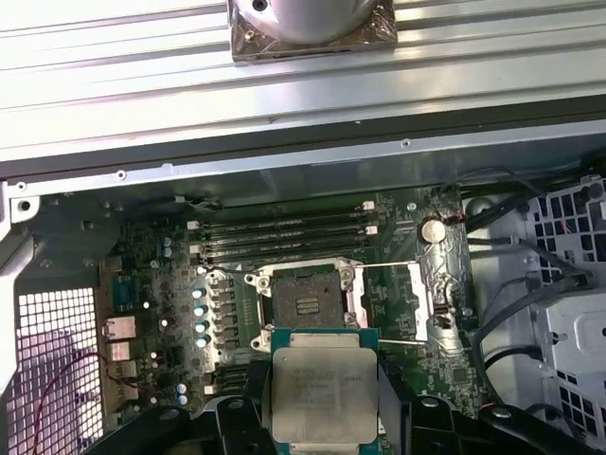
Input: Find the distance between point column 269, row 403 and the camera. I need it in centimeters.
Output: Approximately 14.6cm
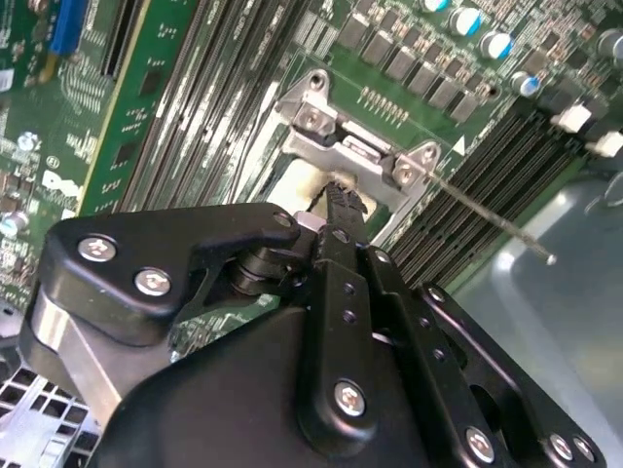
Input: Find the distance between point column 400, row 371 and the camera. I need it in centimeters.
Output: Approximately 8.4cm
